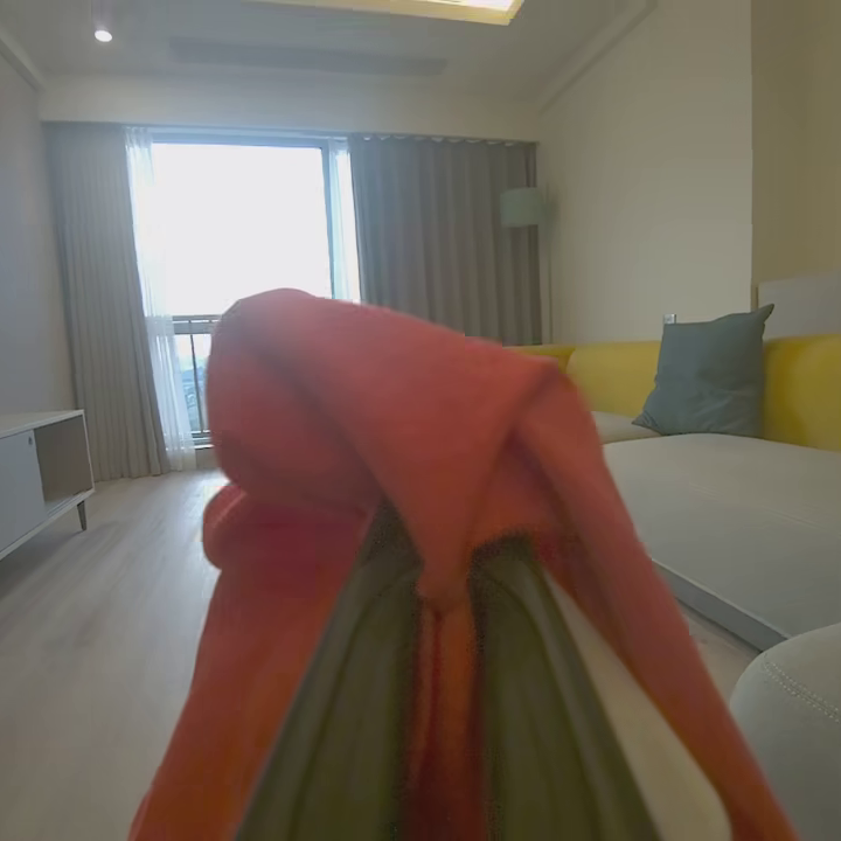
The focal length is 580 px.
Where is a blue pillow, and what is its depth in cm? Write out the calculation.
Pixel: (706, 398)
Edge pixels: (657, 364), (764, 374)
Size in pixels = √((764 − 657)² + (374 − 364)²) = 107 px
Physical size ≈ 37.3 cm
Distance from the camera = focal length × physical size / size in pixels = 580 × 37.3 / 107 = 202.2 cm
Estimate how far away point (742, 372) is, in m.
1.791
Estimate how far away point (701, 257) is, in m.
2.486
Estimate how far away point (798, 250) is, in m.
2.266
